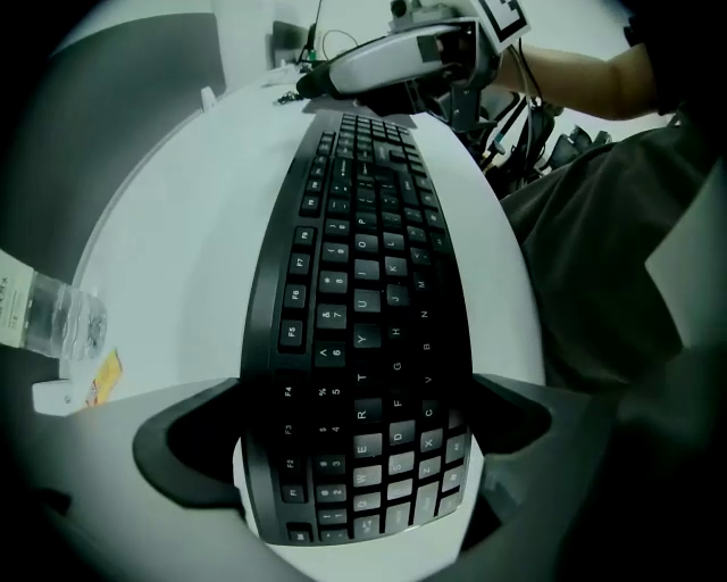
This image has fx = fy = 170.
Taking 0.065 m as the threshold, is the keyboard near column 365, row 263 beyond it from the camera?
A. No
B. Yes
B
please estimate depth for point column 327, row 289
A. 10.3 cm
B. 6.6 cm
A
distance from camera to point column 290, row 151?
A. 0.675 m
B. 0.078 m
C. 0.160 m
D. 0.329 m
C
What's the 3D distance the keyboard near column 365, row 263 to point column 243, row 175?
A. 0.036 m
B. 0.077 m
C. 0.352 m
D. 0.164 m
D
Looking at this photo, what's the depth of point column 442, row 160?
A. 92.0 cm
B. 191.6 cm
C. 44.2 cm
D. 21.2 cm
D
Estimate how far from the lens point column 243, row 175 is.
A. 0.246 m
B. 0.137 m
B
